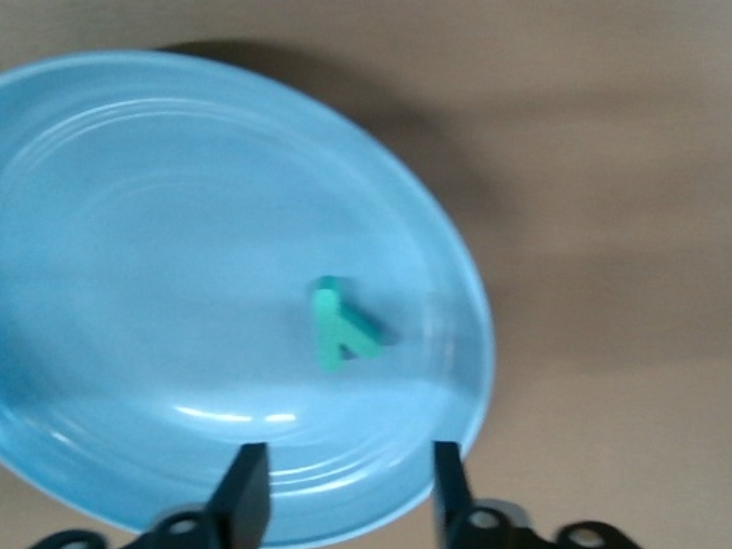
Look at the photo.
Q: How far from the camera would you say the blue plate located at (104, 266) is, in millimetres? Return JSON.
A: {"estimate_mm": 199}
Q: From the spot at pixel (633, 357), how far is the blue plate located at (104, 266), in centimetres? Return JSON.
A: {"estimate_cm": 18.9}
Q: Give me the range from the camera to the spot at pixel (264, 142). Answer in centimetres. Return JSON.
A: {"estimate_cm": 16.7}
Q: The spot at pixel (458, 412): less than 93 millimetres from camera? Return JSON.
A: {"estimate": false}
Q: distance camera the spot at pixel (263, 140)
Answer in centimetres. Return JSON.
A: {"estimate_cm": 16.7}
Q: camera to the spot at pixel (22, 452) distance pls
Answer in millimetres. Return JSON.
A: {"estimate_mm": 226}
